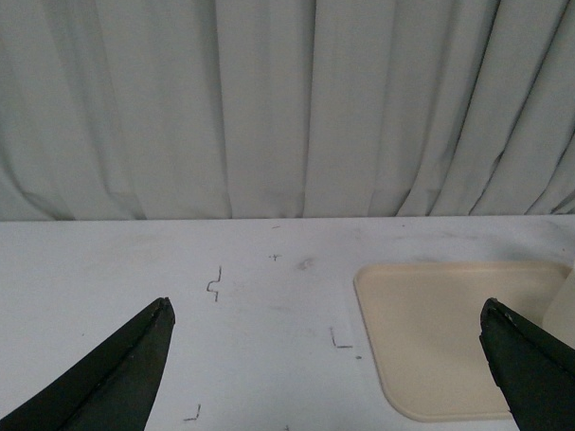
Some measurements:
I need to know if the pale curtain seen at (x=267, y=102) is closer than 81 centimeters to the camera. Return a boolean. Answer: True
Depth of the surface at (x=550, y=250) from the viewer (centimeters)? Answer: 56.4 centimeters
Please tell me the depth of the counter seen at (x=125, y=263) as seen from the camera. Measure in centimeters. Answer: 53.5 centimeters
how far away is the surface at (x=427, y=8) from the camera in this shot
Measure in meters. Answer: 0.459 meters
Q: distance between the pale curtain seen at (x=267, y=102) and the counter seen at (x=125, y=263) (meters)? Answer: 0.301 meters
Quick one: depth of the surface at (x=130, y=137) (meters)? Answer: 0.523 meters
